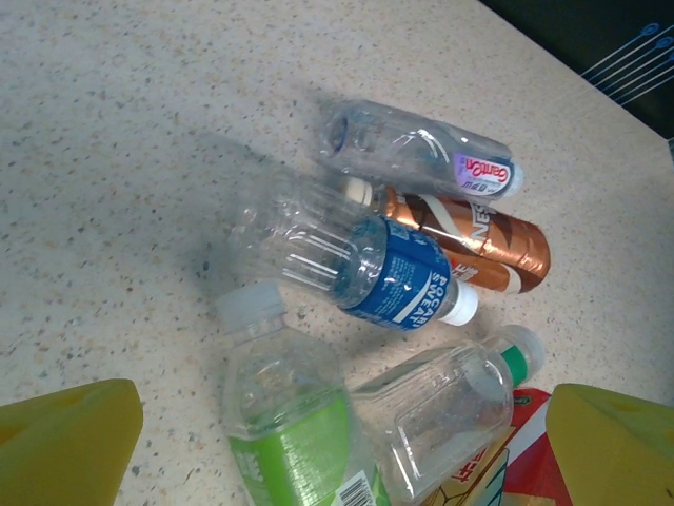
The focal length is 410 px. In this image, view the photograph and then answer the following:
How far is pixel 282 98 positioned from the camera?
29.5 centimetres

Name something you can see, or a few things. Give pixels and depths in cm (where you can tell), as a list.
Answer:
- blue-label bottle [390,274]: 22.0 cm
- green neck ring [515,365]
- green-label bottle [290,411]: 17.8 cm

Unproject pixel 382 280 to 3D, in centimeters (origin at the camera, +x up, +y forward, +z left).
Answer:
(-1.5, 22.0, -2.5)

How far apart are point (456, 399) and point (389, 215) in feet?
0.387

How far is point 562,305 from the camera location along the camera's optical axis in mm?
400

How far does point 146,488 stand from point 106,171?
161 millimetres

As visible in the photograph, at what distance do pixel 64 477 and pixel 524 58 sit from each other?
0.595m

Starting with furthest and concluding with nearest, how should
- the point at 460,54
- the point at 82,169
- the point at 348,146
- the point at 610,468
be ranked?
the point at 460,54
the point at 348,146
the point at 82,169
the point at 610,468

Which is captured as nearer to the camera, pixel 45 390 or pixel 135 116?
pixel 45 390

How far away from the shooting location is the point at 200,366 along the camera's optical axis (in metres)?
0.216

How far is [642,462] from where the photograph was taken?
66 millimetres

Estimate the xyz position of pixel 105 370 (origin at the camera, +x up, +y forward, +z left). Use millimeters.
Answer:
(-56, 194, 110)

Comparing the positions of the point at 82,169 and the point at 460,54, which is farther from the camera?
the point at 460,54

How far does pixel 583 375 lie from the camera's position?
38.4 cm

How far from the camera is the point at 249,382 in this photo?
186 millimetres

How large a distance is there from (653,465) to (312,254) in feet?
0.524

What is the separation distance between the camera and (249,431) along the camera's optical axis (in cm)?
17.6

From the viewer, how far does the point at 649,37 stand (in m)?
0.537
